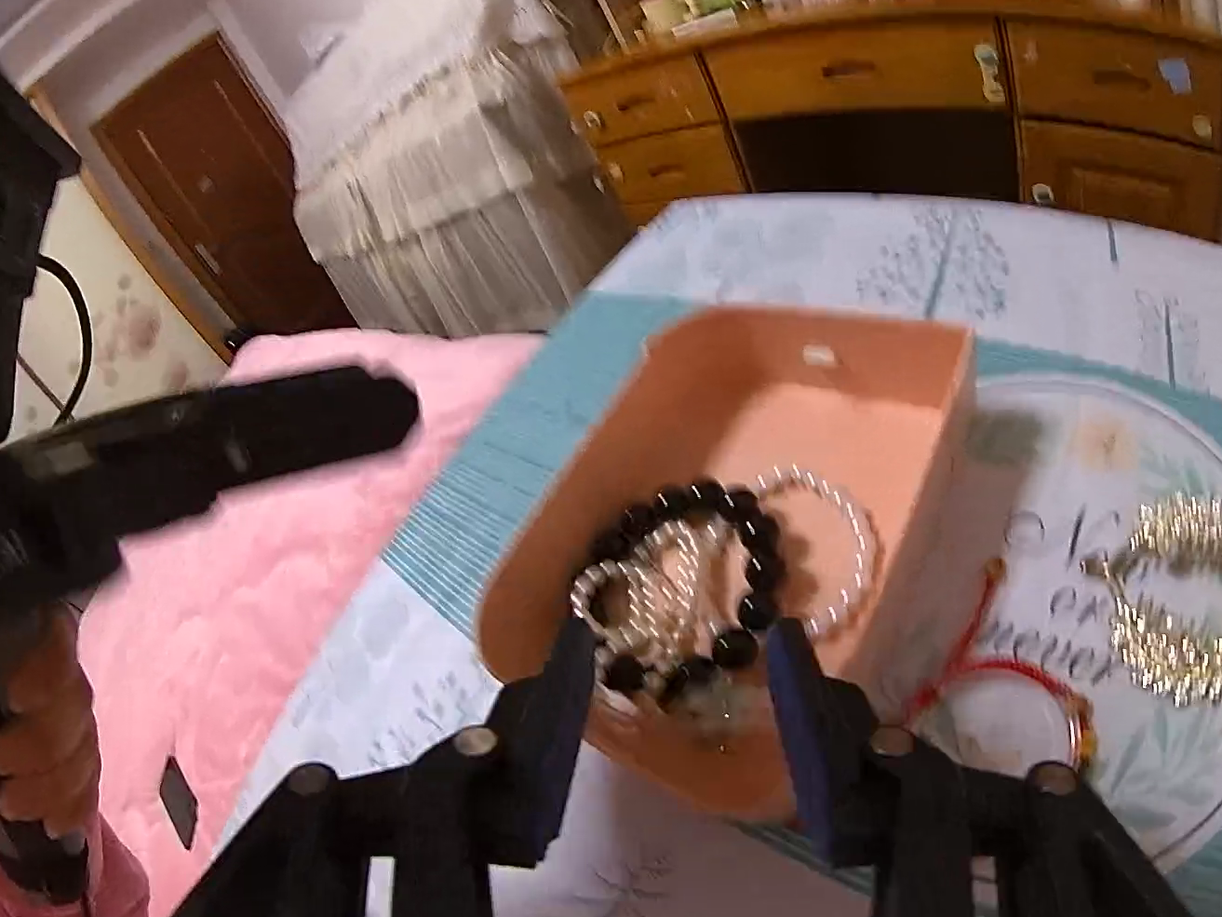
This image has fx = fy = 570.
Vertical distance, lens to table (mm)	183
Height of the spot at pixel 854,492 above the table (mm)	0
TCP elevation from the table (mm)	68
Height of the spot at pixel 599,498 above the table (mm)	26
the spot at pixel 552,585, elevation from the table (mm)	21
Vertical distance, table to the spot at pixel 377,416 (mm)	140
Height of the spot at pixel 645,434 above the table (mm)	25
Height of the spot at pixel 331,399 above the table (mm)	149
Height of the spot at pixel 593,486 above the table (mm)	31
